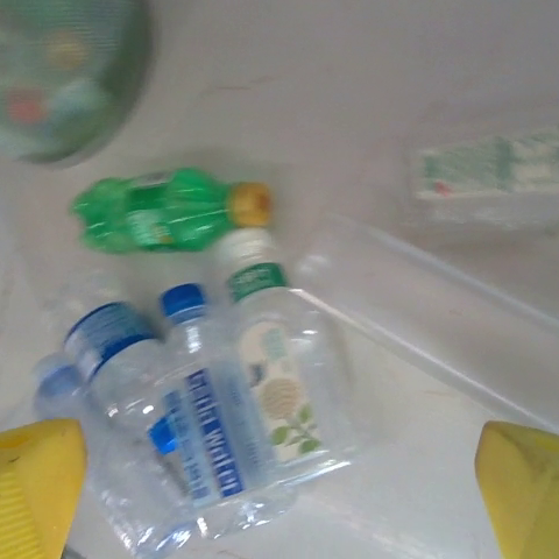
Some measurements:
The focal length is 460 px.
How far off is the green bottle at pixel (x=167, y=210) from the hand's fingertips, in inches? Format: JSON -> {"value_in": 9.5}
